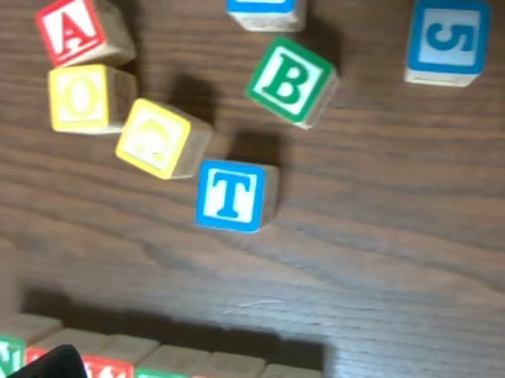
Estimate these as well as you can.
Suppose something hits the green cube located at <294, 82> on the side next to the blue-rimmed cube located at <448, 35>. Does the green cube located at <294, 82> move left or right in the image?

left

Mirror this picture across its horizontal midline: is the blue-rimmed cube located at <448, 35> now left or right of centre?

right

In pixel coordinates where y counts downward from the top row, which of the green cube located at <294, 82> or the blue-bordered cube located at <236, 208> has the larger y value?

the blue-bordered cube

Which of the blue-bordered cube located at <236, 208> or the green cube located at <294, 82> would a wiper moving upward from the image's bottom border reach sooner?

the blue-bordered cube

